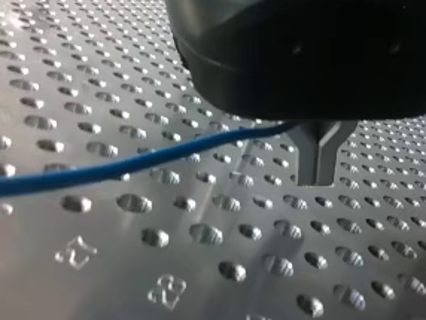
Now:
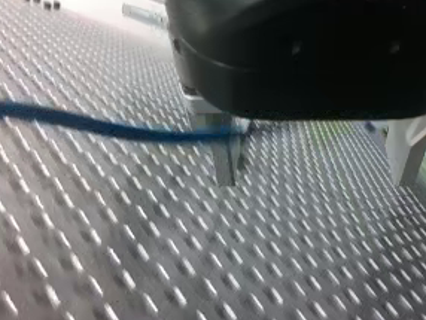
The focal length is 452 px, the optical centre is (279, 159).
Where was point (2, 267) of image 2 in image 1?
[37, 73]
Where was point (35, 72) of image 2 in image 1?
out of view
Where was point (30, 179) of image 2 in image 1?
[77, 37]
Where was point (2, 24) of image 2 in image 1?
out of view
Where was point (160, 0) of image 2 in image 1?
out of view
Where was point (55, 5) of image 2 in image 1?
out of view
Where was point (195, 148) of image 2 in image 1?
hidden
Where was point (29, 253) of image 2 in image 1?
[63, 72]
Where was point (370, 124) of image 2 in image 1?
out of view
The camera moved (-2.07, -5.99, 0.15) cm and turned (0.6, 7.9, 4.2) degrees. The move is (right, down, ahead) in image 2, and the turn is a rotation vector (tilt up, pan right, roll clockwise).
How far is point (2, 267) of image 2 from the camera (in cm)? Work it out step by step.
Same point in image 1: (37, 73)
Lens distortion: small
Without the rotation = (37, 73) rotated by (-0.6, -7.9, -4.2) degrees = (-56, 92)
Shift in y = 92 - 267 = -175 px
Pixels from centre = 92 - 159 = -67 px
Depth = (focal length · move down - pixels from centre · move ahead) / shift = (452 · (-5.99) - (-67) · 0.15) / (-175) = (-2707.48 - (-10.05)) / (-175) = -2697.43 / (-175) = 15.4 cm
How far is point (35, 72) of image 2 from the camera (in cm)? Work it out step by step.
Same point in image 1: out of view, so can't triangulate
Estimated depth ≈ 35.3 cm
